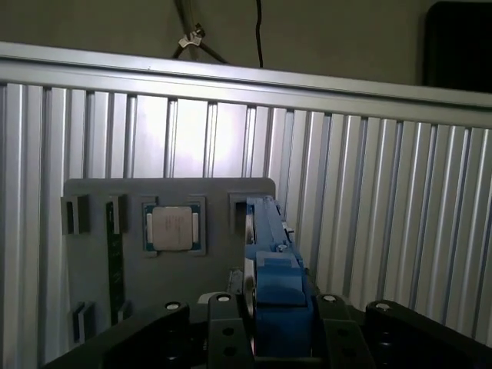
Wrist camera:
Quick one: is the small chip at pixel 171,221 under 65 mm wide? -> yes
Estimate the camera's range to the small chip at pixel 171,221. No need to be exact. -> 0.28 m
